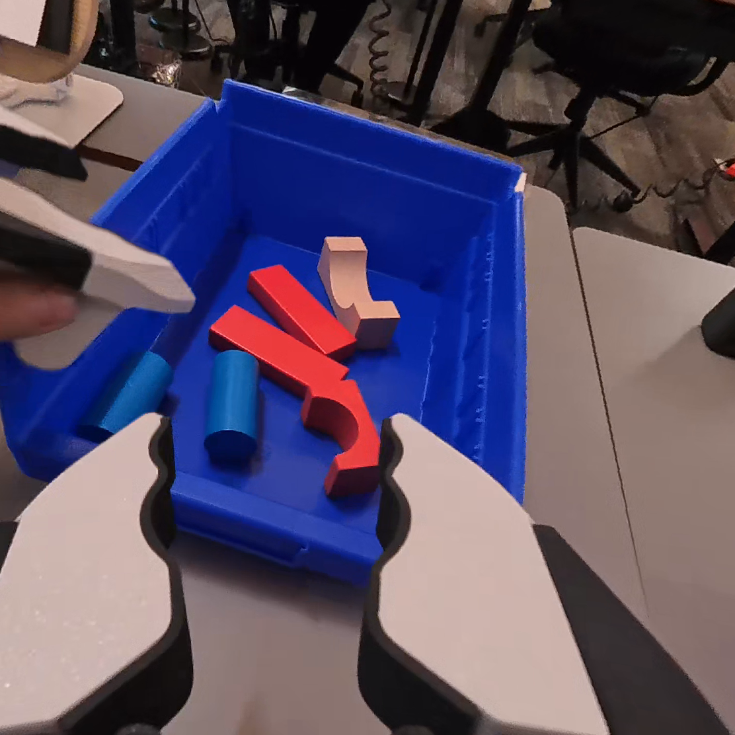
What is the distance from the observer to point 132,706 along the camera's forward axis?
0.058 meters

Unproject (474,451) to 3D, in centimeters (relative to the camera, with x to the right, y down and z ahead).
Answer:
(4.6, 4.0, 25.5)

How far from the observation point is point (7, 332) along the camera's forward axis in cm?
16.5

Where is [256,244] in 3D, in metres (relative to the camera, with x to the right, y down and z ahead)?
(-0.095, -0.097, 0.440)

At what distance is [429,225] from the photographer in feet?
1.404

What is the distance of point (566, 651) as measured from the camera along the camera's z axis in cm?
7.1

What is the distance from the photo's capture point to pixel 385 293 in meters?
0.440

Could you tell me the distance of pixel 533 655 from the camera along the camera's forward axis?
0.070 metres

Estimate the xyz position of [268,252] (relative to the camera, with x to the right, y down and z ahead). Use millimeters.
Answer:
(-85, -90, 438)

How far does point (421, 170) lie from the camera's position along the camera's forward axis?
40.8 cm

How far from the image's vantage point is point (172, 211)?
1.072 feet

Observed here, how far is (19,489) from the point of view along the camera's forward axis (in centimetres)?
24.5
